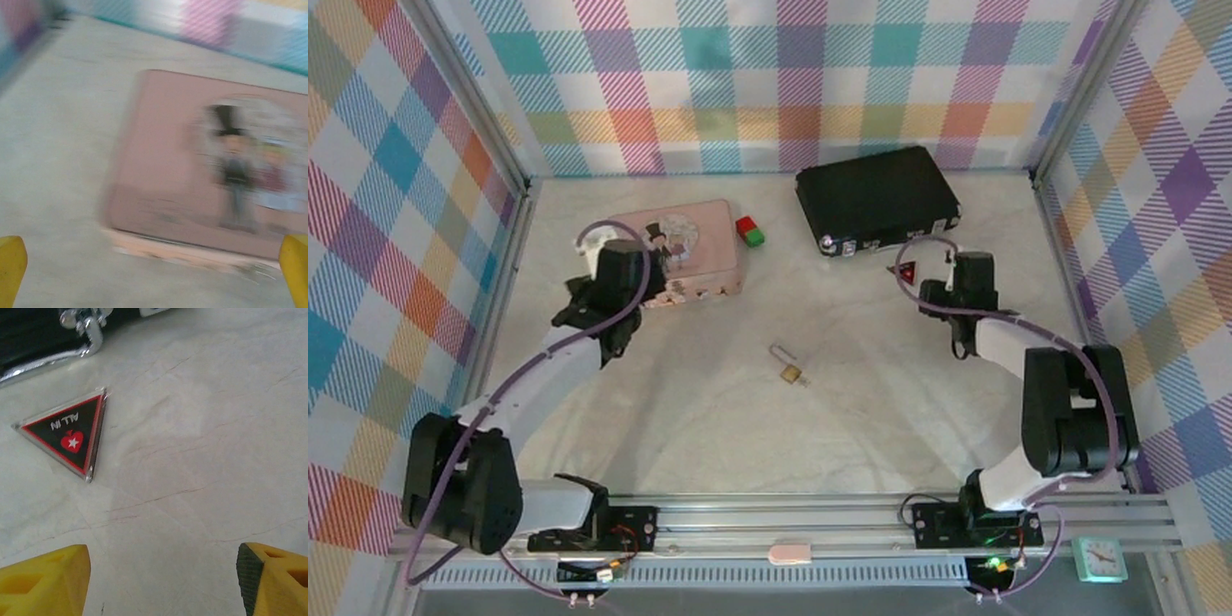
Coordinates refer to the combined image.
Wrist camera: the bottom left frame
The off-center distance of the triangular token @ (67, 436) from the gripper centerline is 6.3 cm to the left.
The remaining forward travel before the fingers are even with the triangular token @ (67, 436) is 8.9 cm.
